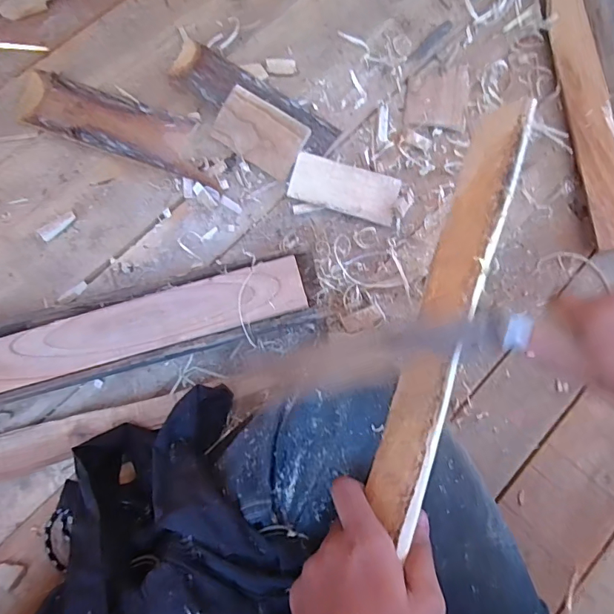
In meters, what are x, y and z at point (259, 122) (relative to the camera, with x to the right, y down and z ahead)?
(-0.061, -0.239, 0.581)

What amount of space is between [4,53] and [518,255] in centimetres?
76.9

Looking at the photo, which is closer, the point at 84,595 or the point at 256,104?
the point at 84,595

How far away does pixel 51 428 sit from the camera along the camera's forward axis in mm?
493

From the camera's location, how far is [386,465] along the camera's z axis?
0.31 meters

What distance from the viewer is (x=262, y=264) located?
1.637ft

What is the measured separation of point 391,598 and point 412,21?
73.3 cm

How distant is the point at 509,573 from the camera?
0.33 m

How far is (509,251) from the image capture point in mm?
567

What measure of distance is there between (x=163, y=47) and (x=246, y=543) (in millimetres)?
668

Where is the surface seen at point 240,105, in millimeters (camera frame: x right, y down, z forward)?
(-87, -264, 587)

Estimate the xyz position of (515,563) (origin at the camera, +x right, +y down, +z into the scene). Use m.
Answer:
(0.159, 0.195, 0.340)

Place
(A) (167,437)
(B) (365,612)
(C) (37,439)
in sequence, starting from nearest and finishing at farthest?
(B) (365,612), (A) (167,437), (C) (37,439)

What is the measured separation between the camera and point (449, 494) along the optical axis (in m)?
0.33

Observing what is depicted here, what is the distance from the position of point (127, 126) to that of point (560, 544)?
0.72 metres

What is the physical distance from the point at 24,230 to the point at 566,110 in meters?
0.73

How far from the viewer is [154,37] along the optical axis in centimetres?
66.3

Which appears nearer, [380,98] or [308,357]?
[308,357]

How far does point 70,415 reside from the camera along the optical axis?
50.9cm

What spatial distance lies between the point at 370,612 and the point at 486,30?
74.9 cm

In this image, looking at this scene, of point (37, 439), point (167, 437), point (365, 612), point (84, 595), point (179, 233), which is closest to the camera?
point (365, 612)

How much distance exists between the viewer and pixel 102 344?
1.598 ft

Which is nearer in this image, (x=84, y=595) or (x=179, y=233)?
(x=84, y=595)
